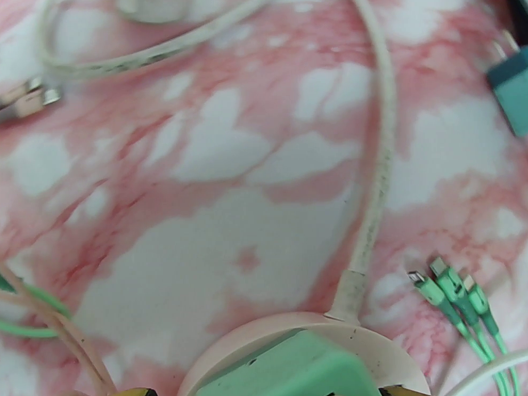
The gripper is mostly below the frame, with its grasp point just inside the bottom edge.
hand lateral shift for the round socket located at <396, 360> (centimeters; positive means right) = +5
